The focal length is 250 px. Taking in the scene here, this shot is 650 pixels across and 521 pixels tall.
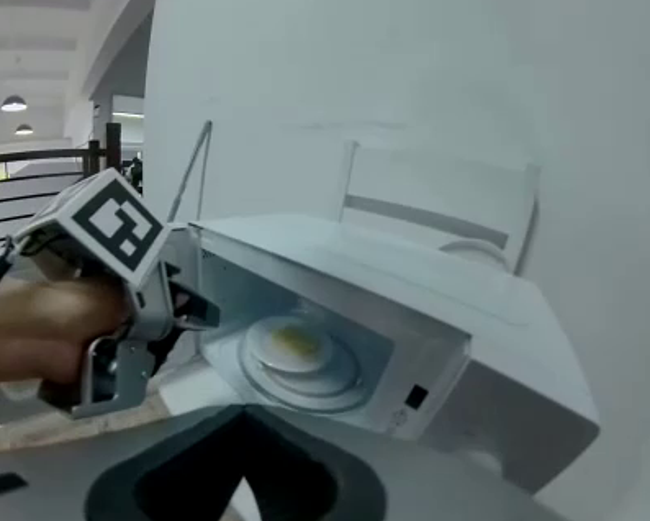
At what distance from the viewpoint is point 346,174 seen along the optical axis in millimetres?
531

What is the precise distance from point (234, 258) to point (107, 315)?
16.9 centimetres

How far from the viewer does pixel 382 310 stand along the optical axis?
189mm

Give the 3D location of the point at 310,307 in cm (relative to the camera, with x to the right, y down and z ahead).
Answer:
(-3.1, 10.5, 55.7)

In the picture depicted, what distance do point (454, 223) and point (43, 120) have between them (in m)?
5.72

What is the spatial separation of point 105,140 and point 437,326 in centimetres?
271.9

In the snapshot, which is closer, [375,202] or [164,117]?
[375,202]

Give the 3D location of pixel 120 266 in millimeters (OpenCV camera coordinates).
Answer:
(-117, 2, 112)

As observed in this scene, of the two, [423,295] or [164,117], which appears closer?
[423,295]

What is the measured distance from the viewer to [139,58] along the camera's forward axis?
7.530 feet

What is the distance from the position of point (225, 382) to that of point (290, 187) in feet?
1.60

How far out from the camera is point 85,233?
3.74 inches

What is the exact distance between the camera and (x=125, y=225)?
4.81 inches

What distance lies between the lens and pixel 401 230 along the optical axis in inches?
18.99

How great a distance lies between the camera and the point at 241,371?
13.50 inches

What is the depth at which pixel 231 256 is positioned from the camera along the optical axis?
277mm

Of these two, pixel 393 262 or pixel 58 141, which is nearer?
pixel 393 262

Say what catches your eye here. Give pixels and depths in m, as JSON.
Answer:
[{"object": "plate", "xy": [300, 344], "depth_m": 0.418}]
